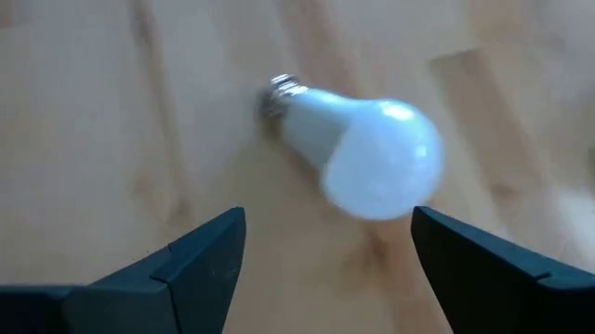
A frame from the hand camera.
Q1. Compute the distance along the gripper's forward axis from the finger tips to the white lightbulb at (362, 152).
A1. Around 2.6 centimeters forward.

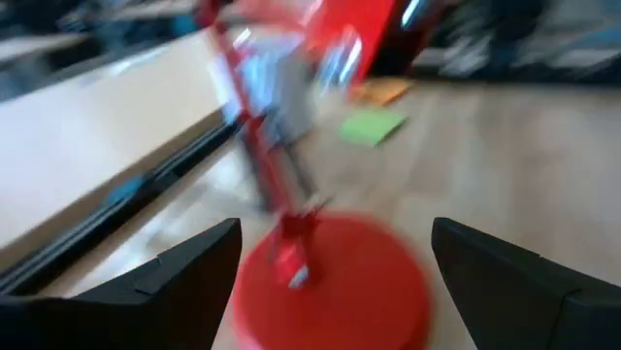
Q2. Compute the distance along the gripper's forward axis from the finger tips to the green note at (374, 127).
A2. Around 34.9 centimeters forward.

